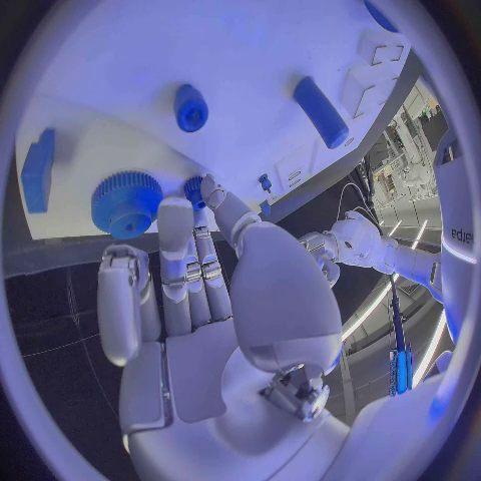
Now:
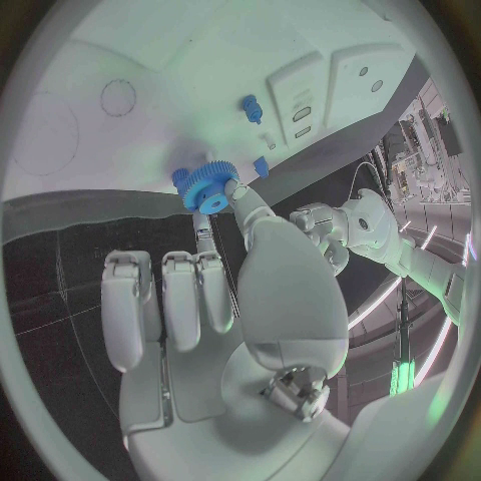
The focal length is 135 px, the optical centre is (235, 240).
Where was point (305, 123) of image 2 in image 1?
[296, 179]
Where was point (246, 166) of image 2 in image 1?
[253, 206]
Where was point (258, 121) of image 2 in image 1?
[268, 190]
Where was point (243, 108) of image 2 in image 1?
[258, 181]
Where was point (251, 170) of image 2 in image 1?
[257, 210]
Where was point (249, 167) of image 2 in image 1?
[255, 207]
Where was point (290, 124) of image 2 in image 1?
[286, 182]
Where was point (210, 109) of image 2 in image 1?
[240, 186]
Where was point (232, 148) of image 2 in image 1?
[248, 201]
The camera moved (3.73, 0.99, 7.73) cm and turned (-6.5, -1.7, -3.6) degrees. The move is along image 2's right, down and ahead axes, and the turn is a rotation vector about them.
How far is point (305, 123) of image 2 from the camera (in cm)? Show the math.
Match in image 1: (296, 179)
Lens distortion: too large to triangulate
Estimated depth ≈ 13.5 cm
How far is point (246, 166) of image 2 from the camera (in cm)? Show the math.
Match in image 1: (253, 206)
Lens distortion: too large to triangulate
Estimated depth ≈ 21.2 cm
